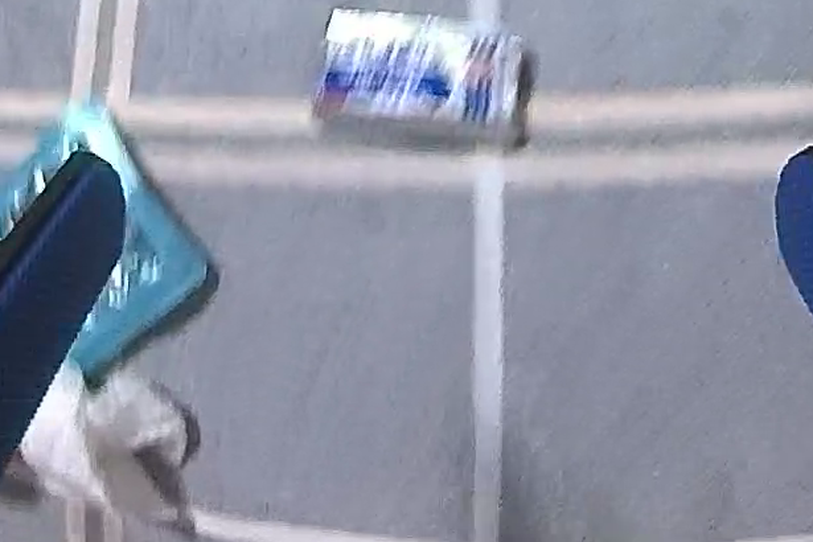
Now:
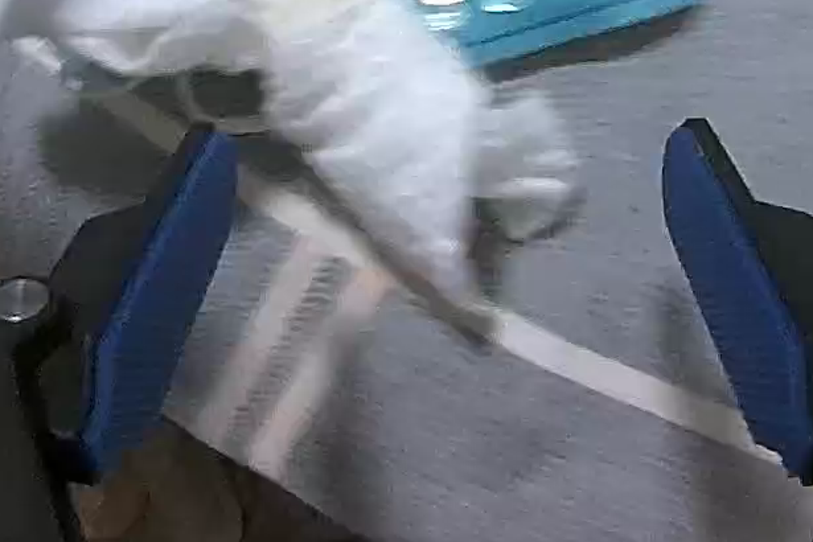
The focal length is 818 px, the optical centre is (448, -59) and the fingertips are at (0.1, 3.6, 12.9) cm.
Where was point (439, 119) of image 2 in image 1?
[60, 418]
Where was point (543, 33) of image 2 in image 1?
[122, 333]
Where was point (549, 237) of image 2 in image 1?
[193, 456]
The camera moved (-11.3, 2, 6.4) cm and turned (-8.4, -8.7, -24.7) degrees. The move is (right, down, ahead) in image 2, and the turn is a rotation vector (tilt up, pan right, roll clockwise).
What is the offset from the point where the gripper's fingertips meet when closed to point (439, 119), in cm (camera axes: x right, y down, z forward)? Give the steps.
Same point in image 1: (60, 418)
Lens distortion: too large to triangulate
Depth by eye ≈ 14.5 cm
Right of the camera = (x - centre x) × depth / focal length = (439 - 448) × 14.5 / 818 = -0.2 cm
Down from the camera = (y - centre y) × depth / focal length = (119 - (-59)) × 14.5 / 818 = 3.2 cm
Offset = (right, down, depth) - fingertips = (-0.2, 3.2, 14.5) - (0.1, 3.6, 12.9) = (-0.3, -0.4, 1.6) cm
Would the fingertips close on that exact spot? no
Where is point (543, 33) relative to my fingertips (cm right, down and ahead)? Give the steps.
Same point in image 1: (122, 333)
Lens distortion: too large to triangulate
Depth by eye ≈ 16.7 cm
Right of the camera = (x - centre x) × depth / focal length = (543 - 448) × 16.7 / 818 = 1.9 cm
Down from the camera = (y - centre y) × depth / focal length = (33 - (-59)) × 16.7 / 818 = 1.9 cm
Offset = (right, down, depth) - fingertips = (1.9, 1.9, 16.7) - (0.1, 3.6, 12.9) = (1.8, -1.7, 3.8) cm
Would the fingertips close on that exact spot? no
